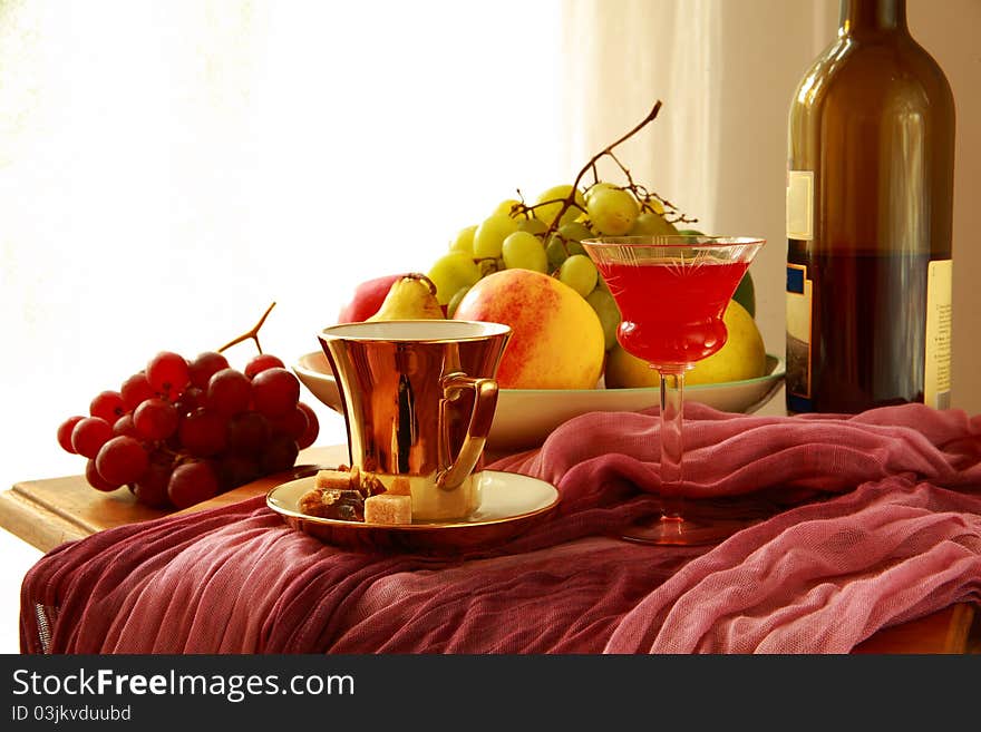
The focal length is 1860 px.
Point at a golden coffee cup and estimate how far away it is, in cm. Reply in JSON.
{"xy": [418, 404], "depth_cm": 74.4}
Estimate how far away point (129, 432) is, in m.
0.897
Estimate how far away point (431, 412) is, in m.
0.745
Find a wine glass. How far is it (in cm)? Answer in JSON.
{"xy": [673, 342], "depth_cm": 77.5}
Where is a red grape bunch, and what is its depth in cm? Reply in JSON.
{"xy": [192, 429], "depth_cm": 89.1}
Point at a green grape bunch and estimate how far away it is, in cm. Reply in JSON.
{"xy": [559, 235], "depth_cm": 100.1}
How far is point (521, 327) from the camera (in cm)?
90.2
